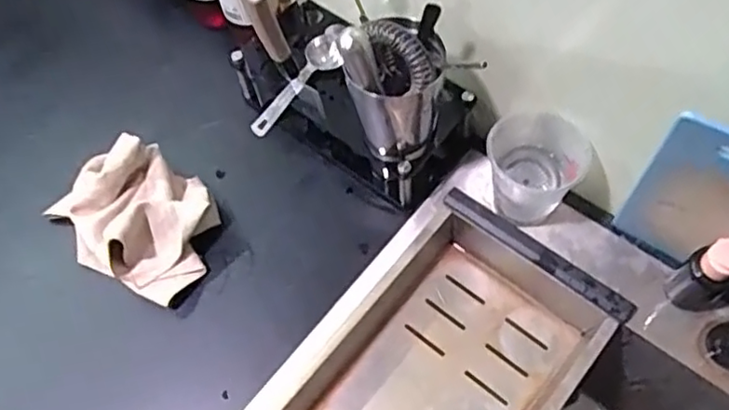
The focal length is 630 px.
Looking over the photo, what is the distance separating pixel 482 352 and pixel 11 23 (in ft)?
2.511

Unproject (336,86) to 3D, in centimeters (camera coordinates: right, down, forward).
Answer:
(-2.9, -12.2, 65.2)

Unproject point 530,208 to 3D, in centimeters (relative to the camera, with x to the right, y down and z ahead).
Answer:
(15.2, 0.3, 57.9)

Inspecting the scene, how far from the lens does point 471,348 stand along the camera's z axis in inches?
24.69

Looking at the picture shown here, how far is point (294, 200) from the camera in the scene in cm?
67.1

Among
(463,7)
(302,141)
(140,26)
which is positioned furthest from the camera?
(140,26)

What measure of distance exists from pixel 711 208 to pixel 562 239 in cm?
14.9

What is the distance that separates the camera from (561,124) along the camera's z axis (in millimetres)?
581

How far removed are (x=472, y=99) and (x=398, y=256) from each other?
0.173 m

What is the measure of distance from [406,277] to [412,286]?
0.013m

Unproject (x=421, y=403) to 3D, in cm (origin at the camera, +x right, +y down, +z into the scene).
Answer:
(5.4, 18.9, 60.5)

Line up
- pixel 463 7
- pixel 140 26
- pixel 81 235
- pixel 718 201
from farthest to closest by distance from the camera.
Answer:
pixel 140 26, pixel 81 235, pixel 463 7, pixel 718 201

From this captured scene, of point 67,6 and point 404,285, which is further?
point 67,6

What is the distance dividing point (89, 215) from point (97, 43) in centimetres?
34.1

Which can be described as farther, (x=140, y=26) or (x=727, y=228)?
(x=140, y=26)

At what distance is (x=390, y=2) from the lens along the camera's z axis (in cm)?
70.9

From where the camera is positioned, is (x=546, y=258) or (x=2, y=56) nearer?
(x=546, y=258)

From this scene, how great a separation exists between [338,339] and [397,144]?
191 millimetres

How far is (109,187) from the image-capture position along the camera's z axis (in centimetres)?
61.3

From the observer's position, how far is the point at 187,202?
61.9cm

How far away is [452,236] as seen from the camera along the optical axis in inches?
26.64

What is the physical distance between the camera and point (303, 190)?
67.6 cm

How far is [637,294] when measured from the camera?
57.8 cm
